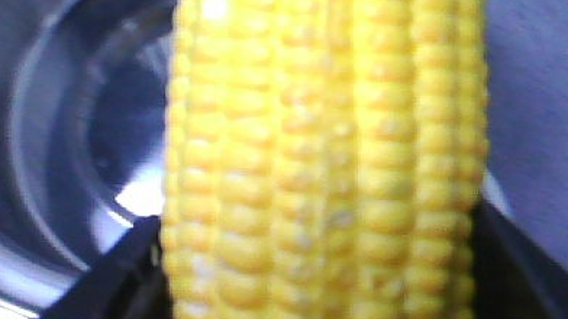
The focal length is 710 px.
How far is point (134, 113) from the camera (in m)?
0.388
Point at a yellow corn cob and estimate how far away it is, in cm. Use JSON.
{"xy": [328, 145], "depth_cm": 8.5}
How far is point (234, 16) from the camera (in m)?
0.090
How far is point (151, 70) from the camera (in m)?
0.398
